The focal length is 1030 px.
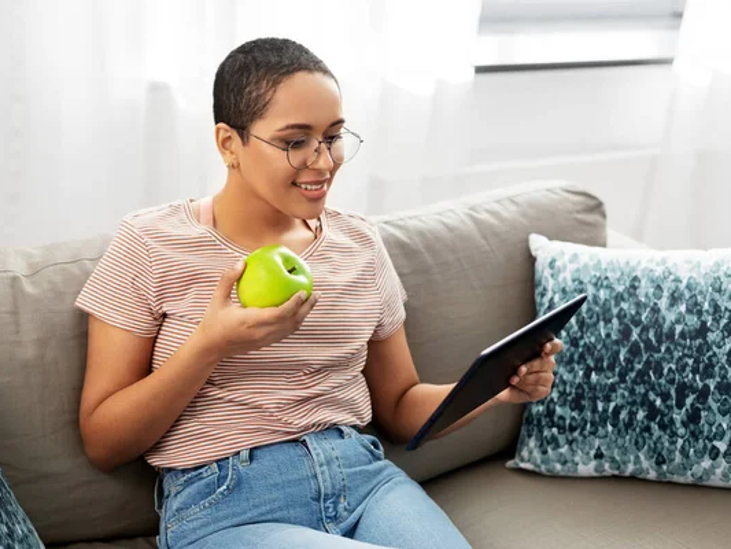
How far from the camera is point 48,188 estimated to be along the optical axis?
1.87 metres

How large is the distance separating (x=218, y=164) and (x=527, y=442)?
794 mm

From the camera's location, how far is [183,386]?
4.48ft

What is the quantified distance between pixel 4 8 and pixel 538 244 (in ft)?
3.33

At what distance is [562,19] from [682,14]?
36 cm

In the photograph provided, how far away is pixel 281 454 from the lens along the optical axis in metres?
1.44

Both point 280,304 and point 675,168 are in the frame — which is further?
point 675,168

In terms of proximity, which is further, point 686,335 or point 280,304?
point 686,335

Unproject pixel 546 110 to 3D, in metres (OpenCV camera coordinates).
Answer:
(0.45, -0.41, 2.58)

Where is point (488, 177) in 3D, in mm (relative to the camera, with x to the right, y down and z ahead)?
(300, -235, 2503)

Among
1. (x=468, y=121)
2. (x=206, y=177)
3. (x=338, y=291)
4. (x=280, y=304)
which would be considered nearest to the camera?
(x=280, y=304)

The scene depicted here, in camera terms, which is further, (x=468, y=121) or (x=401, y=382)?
(x=468, y=121)

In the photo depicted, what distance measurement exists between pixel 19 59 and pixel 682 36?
1613 millimetres

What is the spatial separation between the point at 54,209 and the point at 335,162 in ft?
2.32

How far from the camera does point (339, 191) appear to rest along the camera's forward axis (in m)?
2.16

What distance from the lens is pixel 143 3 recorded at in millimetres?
1848

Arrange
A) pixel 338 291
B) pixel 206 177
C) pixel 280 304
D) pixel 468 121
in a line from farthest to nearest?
pixel 468 121 → pixel 206 177 → pixel 338 291 → pixel 280 304

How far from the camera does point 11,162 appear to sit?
182cm

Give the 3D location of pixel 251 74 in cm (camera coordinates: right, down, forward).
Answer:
(-16, -28, 142)

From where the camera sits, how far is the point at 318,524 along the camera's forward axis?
1.42 metres

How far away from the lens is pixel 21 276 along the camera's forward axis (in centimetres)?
152

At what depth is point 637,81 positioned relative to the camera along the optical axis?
8.78 feet

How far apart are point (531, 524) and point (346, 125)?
907mm
